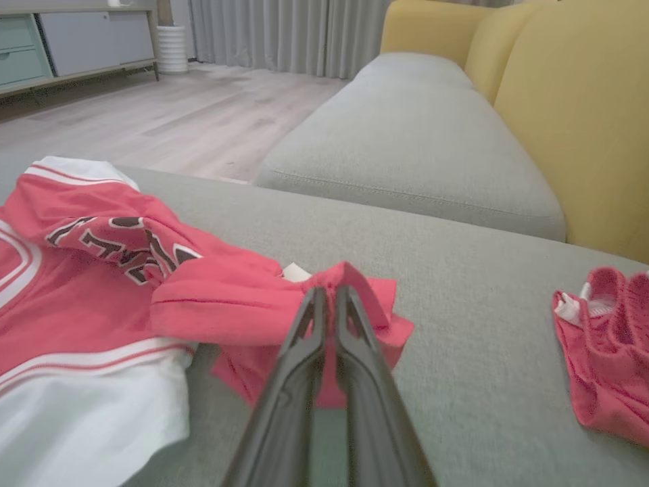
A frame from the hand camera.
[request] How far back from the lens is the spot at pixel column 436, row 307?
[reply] 10 inches
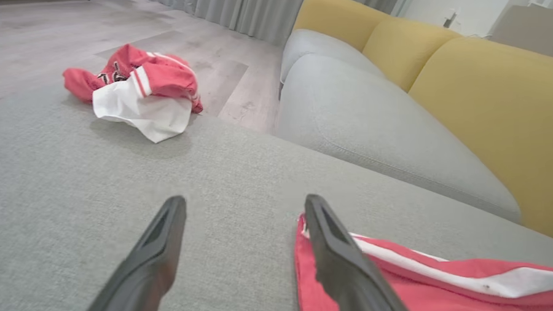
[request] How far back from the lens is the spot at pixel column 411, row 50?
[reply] 71 inches
